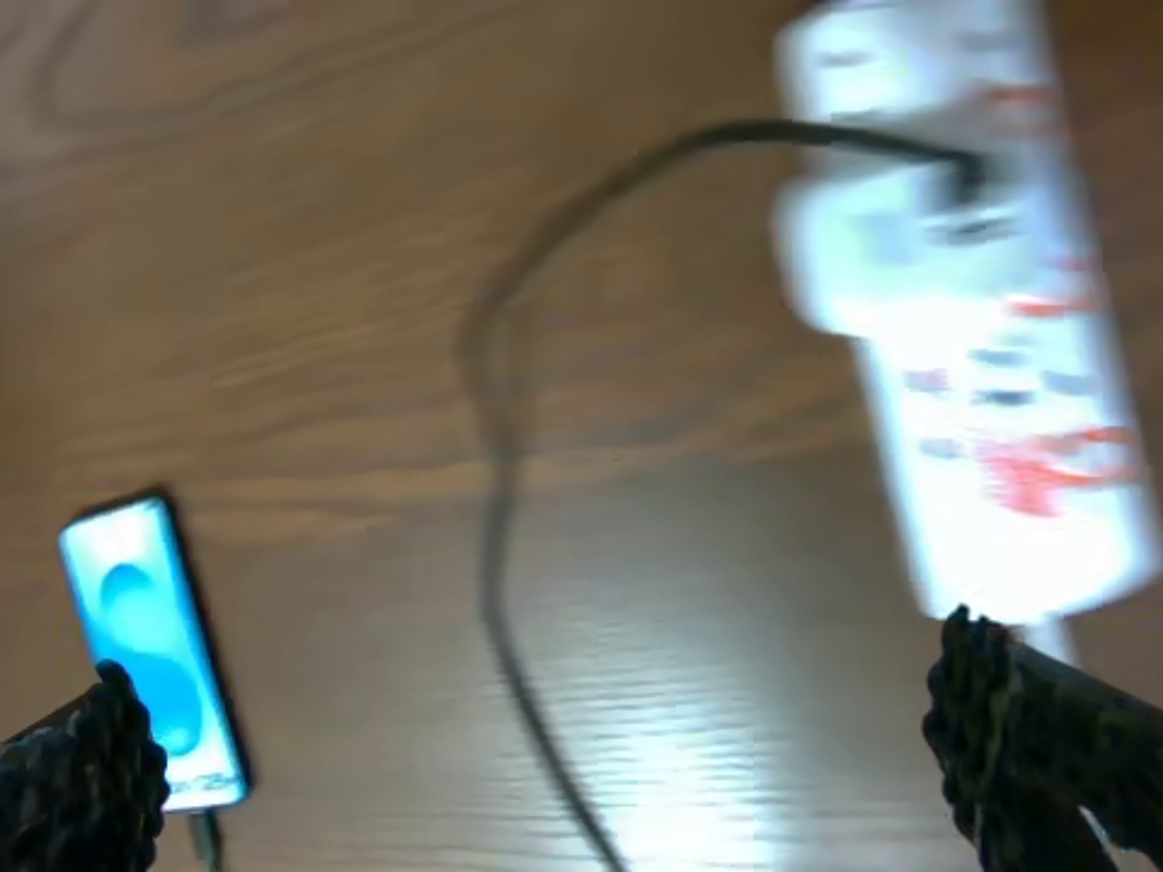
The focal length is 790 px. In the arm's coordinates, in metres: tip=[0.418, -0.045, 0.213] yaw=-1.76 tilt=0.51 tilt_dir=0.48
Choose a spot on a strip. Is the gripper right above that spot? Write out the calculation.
Strip: at (982, 364)
Where the gripper would land: (702, 504)
Offset right in the image ≈ 0.089 m
Offset up in the image ≈ 0.052 m
Image right, in the arm's axes = (cos(yaw), sin(yaw)) = (cos(-1.76), sin(-1.76)) = (-0.188, -0.982)
Image up, in the arm's axes = (-sin(yaw), cos(yaw)) = (0.982, -0.188)
Move = offset right × image right + offset up × image up = 0.089 × (-0.188, -0.982) + 0.052 × (0.982, -0.188) = (0.034, -0.097) m
Target = tip + move = (0.418, -0.045) + (0.034, -0.097) = (0.452, -0.142) m
Distance to move = √(0.034² + (-0.097)²) = 0.103 m
Lined up (within 0.02 m)? 0.103 ≥ 0.02, so no
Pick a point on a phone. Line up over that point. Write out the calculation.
Phone: at (151, 652)
Where the gripper would land: (702, 504)
Offset right in the image ≈ -0.268 m
Offset up in the image ≈ -0.089 m
Image right, in the arm's axes = (cos(yaw), sin(yaw)) = (cos(-1.76), sin(-1.76)) = (-0.188, -0.982)
Image up, in the arm's axes = (-sin(yaw), cos(yaw)) = (0.982, -0.188)
Move = offset right × image right + offset up × image up = -0.268 × (-0.188, -0.982) + (-0.089) × (0.982, -0.188) = (-0.037, 0.280) m
Target = tip + move = (0.418, -0.045) + (-0.037, 0.280) = (0.381, 0.235) m
Distance to move = √((-0.037)² + 0.280²) = 0.282 m
Lined up to begin with (within 0.02 m)? 0.282 ≥ 0.02, so no
